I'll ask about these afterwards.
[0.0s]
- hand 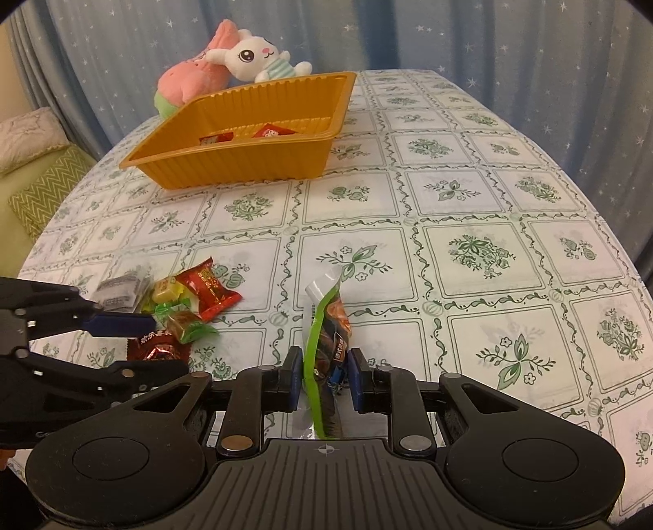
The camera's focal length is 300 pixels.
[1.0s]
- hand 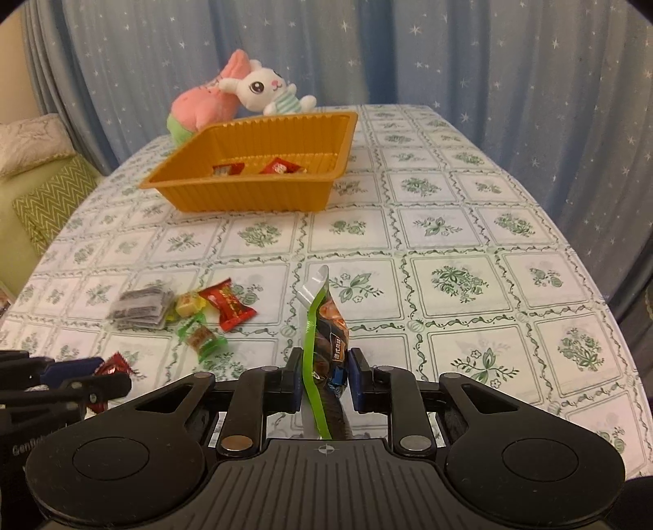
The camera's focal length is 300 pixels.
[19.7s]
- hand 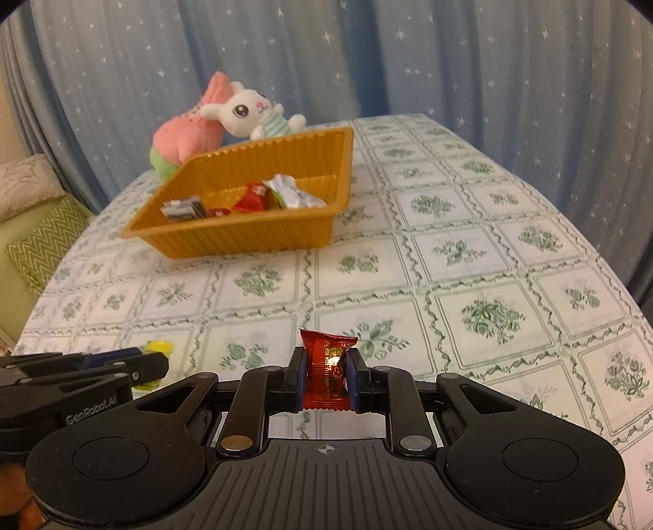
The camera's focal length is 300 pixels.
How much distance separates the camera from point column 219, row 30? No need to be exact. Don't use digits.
fifty-eight centimetres
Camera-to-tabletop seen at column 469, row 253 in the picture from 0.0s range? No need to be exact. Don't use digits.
twenty-one centimetres
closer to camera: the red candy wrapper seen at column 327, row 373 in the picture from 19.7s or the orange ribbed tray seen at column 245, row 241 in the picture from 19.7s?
the red candy wrapper
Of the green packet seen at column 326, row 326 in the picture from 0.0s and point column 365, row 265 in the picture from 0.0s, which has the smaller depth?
the green packet seen at column 326, row 326 in the picture from 0.0s
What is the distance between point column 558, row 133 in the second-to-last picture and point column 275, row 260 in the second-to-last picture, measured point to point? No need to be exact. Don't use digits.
eighty-three centimetres
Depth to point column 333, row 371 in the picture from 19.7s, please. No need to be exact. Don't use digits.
fourteen centimetres
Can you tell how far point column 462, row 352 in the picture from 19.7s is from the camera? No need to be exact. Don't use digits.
twenty centimetres
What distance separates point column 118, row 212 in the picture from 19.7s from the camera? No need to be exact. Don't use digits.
fifty-two centimetres
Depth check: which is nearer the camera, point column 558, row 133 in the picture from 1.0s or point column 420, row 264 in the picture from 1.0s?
point column 420, row 264 in the picture from 1.0s
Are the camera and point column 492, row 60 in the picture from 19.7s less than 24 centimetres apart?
no
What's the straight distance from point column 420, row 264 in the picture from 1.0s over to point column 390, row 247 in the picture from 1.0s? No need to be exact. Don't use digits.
four centimetres
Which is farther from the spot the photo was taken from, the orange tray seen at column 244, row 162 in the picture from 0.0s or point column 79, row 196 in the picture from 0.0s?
point column 79, row 196 in the picture from 0.0s
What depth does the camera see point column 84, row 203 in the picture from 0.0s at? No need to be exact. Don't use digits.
thirty-nine centimetres
